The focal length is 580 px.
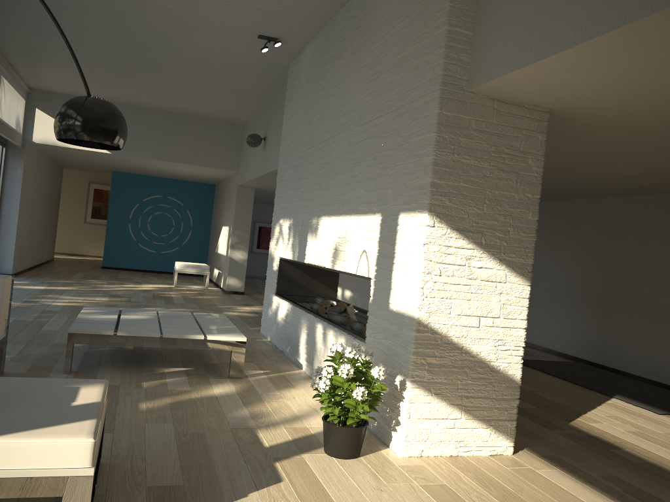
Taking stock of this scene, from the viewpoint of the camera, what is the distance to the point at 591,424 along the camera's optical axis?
409cm

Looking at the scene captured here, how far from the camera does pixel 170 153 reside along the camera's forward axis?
394 inches

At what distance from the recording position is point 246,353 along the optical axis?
17.3 ft

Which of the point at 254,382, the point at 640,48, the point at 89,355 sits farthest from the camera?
the point at 89,355

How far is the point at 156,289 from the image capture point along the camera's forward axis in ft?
32.1

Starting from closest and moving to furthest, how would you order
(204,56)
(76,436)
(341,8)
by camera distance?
(76,436) < (341,8) < (204,56)

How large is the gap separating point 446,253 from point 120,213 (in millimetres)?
11336

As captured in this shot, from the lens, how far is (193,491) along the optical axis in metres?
2.36

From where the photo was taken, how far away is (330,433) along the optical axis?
291cm

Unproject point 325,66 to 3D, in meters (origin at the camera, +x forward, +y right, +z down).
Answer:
(5.15, -0.08, -1.57)

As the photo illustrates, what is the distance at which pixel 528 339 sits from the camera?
7722 mm

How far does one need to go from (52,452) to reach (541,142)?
2767 millimetres

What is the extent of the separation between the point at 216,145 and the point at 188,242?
389 cm

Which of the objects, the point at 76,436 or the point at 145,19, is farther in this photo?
the point at 145,19

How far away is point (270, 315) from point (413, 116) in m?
3.41

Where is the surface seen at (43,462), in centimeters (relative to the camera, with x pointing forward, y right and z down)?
(179, -90, 68)

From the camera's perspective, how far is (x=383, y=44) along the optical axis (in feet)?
12.6

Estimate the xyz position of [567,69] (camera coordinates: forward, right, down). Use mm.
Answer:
(2589, 1038, -777)

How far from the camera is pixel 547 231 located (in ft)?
24.9

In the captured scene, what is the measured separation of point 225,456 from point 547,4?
2.53 metres

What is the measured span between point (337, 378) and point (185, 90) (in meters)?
6.51

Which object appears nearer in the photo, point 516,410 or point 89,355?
point 516,410

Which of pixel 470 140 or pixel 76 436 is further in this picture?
pixel 470 140
